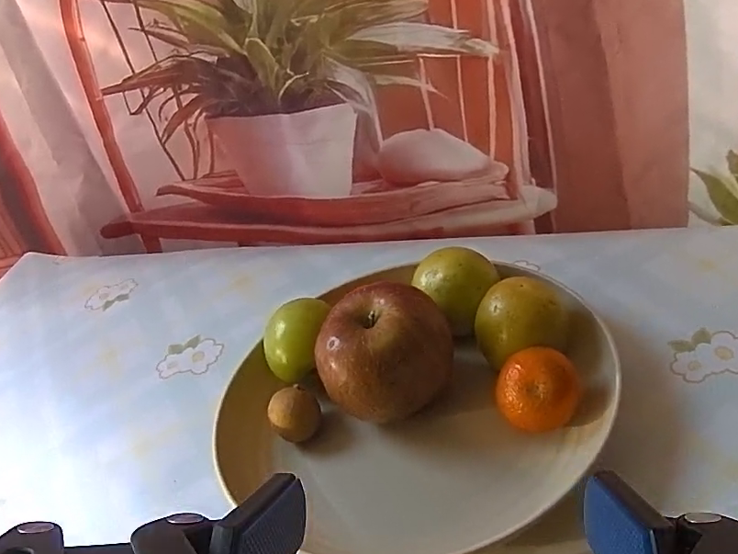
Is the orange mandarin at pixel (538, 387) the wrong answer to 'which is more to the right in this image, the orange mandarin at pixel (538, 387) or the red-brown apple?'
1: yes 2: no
2
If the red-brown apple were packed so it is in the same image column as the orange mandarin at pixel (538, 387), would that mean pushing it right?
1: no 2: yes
2
